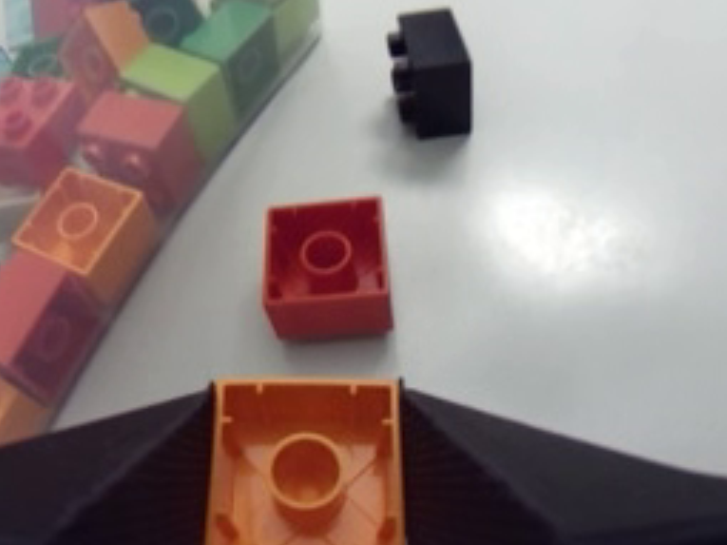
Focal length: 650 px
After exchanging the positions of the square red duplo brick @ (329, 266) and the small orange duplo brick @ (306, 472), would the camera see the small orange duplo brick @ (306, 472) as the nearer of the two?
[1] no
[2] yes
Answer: 1
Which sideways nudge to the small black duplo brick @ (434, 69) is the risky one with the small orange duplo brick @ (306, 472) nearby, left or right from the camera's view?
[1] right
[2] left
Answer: 2
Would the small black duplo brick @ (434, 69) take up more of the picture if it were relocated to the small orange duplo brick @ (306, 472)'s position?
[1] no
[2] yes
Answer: 2
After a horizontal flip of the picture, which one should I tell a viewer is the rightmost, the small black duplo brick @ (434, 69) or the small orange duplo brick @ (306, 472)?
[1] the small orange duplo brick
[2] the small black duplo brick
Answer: 1
